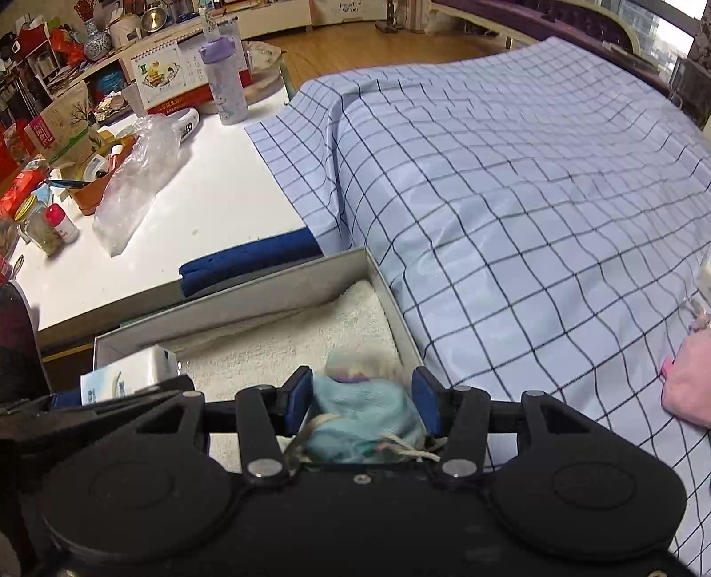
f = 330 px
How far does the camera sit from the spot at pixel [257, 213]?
0.428 meters.
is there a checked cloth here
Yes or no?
Yes.
